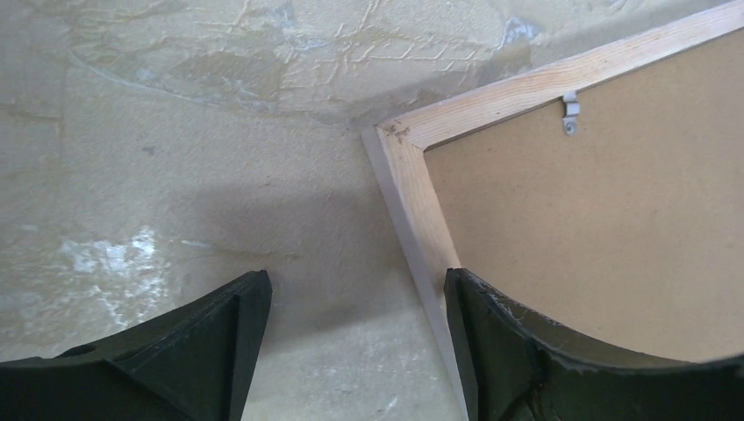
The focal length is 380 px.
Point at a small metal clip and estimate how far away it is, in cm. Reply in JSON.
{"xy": [569, 96], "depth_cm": 18.9}
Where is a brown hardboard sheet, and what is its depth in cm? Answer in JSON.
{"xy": [595, 215], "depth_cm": 20.2}
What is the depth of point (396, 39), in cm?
16.6
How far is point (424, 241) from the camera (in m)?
0.164
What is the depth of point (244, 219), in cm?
15.1
